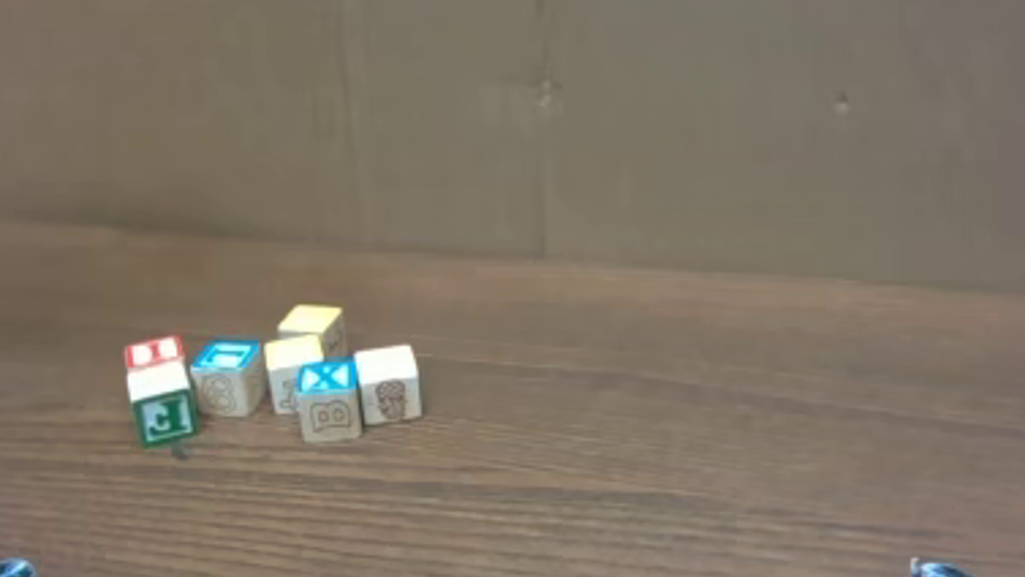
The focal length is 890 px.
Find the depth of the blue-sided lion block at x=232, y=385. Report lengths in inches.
18.6

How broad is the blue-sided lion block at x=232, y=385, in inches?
1.5

